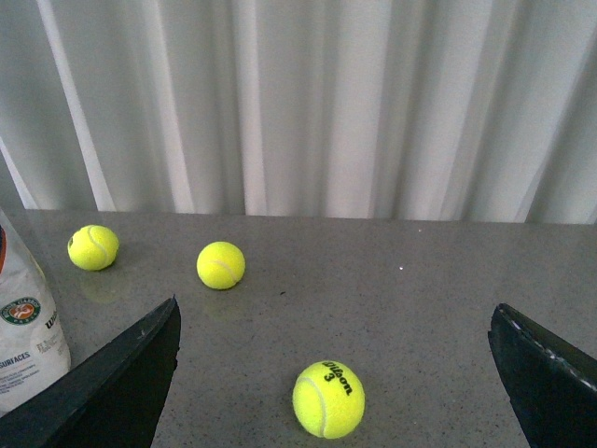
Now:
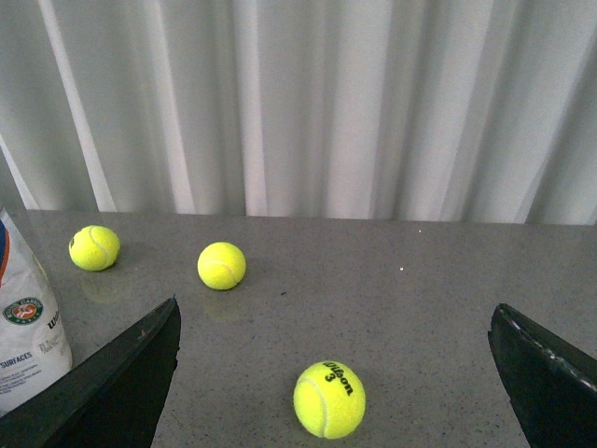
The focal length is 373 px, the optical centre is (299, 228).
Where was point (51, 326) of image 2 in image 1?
[49, 326]
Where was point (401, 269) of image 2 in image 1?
[401, 268]
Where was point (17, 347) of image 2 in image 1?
[14, 347]
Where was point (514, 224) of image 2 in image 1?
[514, 223]
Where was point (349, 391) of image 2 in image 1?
[348, 391]
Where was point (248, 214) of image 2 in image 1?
[247, 213]
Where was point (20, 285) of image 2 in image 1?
[17, 284]
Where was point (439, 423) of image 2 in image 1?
[439, 422]
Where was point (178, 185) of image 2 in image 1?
[177, 184]
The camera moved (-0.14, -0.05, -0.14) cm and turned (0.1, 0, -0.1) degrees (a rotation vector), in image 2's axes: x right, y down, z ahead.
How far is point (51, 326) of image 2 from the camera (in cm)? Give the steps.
Match in image 1: (49, 326)
Lens distortion: small
With the camera's turn undone = (49, 326) rotated by (-0.1, 0, 0.1) degrees = (49, 326)
Disparity in x = 49 - 51 = -2 px, too small to triangulate
Depth by eye ≈ 35.0 cm
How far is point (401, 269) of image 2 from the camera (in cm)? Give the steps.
Match in image 1: (401, 268)
Lens distortion: small
With the camera's turn undone = (401, 268) rotated by (-0.1, 0, 0.1) degrees = (401, 269)
Disparity in x = 401 - 401 = 0 px, too small to triangulate
Depth by eye ≈ 58.5 cm
